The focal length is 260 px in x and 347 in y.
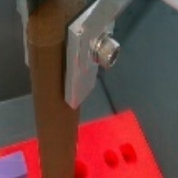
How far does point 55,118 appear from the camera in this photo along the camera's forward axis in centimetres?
15.4

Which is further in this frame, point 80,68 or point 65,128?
point 65,128

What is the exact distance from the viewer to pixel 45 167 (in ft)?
0.626

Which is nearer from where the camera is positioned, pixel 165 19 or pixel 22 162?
pixel 22 162

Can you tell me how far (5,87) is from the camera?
400 mm

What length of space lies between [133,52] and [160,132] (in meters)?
0.111

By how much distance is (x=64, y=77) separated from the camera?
136 millimetres

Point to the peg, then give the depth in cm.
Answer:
(52, 102), 14.4 cm

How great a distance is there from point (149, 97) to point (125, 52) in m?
0.076

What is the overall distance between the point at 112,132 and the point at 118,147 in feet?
0.061

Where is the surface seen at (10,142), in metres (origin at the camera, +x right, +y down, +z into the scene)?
(-0.116, 0.059, 0.373)

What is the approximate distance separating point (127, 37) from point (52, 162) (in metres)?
0.306

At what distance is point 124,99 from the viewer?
0.435m

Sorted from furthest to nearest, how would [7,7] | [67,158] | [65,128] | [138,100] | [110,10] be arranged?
[138,100], [7,7], [67,158], [65,128], [110,10]

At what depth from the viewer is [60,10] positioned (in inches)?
5.16

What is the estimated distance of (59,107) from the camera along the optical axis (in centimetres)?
14.8

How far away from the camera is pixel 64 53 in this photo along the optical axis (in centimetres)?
12.6

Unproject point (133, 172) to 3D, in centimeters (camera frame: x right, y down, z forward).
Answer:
(5.6, 7.9, 33.3)
